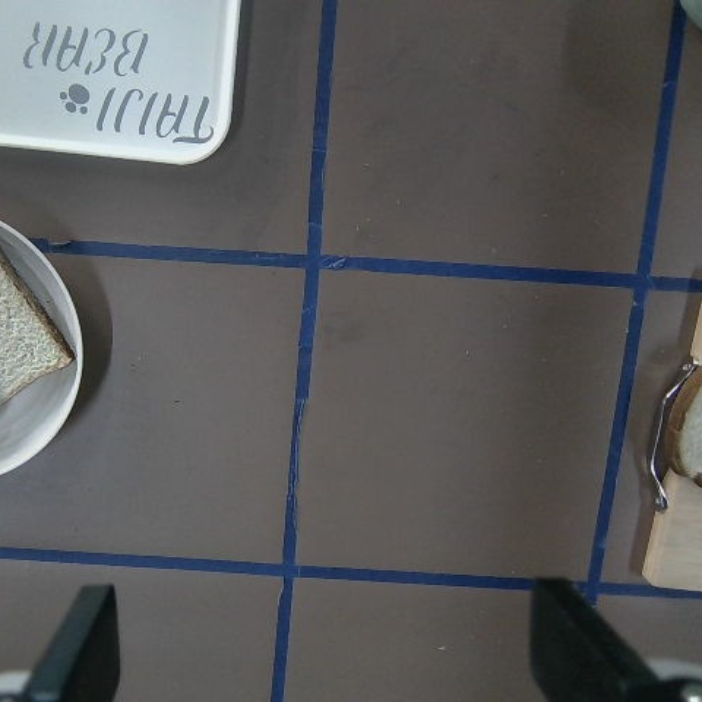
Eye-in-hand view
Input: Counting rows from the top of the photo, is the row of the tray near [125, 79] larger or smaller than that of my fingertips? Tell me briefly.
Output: The row number is smaller for the tray near [125, 79].
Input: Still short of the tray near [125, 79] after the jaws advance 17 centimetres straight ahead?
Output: yes
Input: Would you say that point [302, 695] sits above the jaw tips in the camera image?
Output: No.
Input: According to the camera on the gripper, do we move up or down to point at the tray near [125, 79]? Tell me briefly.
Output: Direction: up.
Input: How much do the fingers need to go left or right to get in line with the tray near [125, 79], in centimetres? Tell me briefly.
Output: 11.2 centimetres to the left, more or less.
